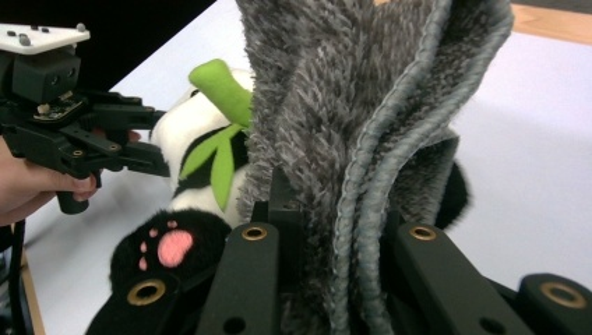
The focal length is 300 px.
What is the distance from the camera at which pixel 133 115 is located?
269 millimetres

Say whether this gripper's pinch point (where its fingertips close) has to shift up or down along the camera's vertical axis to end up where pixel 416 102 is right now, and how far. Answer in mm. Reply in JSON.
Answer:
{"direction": "up", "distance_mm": 23}

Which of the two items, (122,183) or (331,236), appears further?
(122,183)

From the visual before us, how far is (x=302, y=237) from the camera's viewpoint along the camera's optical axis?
0.081 m

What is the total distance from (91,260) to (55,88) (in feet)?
0.597

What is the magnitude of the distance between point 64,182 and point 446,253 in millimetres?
286

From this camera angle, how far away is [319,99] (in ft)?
0.275

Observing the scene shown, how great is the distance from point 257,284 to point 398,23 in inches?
2.81

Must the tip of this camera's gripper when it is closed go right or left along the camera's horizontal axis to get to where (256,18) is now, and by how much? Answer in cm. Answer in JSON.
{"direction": "left", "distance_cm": 2.1}

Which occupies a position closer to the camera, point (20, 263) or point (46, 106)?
point (46, 106)

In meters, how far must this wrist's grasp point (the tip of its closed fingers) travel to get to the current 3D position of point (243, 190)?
0.029

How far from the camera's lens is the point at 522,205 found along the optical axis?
205 mm

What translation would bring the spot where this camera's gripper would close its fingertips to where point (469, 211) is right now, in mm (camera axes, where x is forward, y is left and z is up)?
(102, -115, -25)

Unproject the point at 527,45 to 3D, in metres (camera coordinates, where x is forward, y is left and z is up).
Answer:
(0.273, -0.210, 0.110)

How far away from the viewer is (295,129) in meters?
0.088

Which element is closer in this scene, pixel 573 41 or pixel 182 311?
pixel 182 311

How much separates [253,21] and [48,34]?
0.698 feet

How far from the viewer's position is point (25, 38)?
19.4 centimetres

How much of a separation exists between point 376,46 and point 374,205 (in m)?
0.043

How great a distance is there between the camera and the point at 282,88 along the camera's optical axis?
0.096 meters

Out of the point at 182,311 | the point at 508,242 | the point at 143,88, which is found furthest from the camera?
the point at 143,88

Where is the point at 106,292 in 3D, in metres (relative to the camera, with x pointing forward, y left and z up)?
(0.284, 0.178, -0.118)

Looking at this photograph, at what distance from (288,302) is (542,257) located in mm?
186

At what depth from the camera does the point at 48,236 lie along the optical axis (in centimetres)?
35.5

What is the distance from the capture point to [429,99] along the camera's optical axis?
3.02 inches

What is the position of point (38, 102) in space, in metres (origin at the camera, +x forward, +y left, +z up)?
(0.218, 0.186, 0.047)

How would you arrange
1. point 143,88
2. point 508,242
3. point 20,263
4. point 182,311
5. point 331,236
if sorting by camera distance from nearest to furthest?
1. point 182,311
2. point 331,236
3. point 508,242
4. point 20,263
5. point 143,88
